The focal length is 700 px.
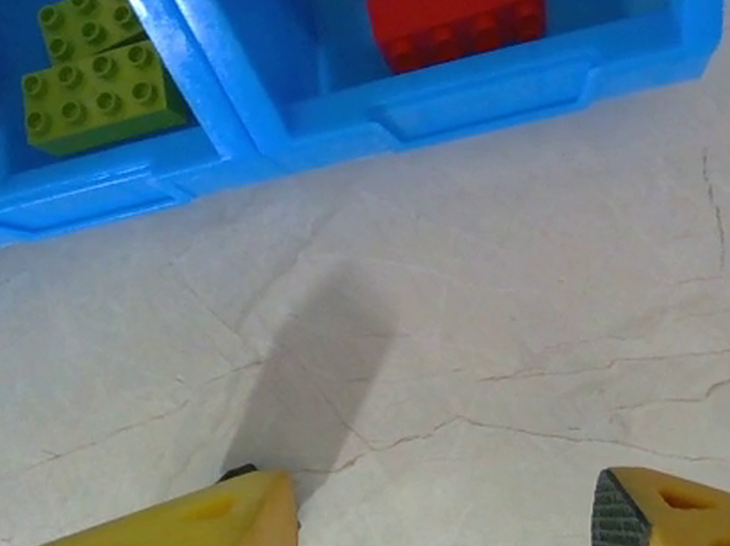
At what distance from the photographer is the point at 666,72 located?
220 millimetres

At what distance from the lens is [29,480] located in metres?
0.309

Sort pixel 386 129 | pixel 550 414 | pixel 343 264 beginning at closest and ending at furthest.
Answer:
pixel 386 129
pixel 550 414
pixel 343 264

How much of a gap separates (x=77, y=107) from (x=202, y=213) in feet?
0.211

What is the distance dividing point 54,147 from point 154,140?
0.083 meters

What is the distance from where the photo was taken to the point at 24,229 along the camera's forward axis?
11.23 inches

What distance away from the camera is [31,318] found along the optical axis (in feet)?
1.044

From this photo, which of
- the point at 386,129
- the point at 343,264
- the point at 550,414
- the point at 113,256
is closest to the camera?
the point at 386,129

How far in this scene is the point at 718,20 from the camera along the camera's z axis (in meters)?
0.197

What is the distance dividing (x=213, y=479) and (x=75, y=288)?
0.102 metres

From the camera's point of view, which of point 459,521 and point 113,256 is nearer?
point 459,521

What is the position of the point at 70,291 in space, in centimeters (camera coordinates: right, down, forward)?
(-12.6, 0.8, 31.5)

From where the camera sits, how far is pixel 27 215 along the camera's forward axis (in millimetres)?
272

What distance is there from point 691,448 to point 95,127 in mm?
262

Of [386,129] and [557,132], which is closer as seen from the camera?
[386,129]

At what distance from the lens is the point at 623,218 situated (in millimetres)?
256

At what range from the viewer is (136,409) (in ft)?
0.984

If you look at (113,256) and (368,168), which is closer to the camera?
(368,168)

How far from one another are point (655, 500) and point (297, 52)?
0.731 ft

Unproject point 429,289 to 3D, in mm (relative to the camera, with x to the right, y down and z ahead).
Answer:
(25, 6, 273)

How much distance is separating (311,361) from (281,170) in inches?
3.01

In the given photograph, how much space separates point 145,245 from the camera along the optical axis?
308 millimetres

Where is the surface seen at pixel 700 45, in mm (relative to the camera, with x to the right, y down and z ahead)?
(104, -70, 204)
